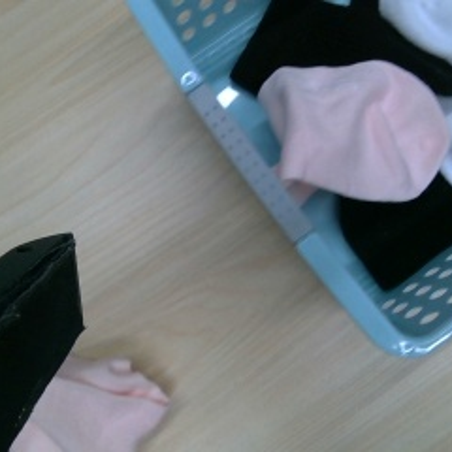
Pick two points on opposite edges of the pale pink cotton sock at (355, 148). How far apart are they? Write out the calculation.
Real size ~ 7.2 cm
Edge pixels: (349, 66), (360, 198)
Size in the image = sqrt((360 - 349)**2 + (198 - 66)**2) = 132 px
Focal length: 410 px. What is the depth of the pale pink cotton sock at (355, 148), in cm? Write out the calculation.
Distance from the camera = focal length * real size / size in the image = 410 * 7.2 / 132 = 22.4 cm
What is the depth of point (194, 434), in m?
0.240
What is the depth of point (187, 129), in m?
0.258
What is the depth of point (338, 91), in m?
0.210
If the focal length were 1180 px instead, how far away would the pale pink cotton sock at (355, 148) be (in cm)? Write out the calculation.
Distance from the camera = focal length * real size / size in the image = 1180 * 7.2 / 132 = 64.4 cm
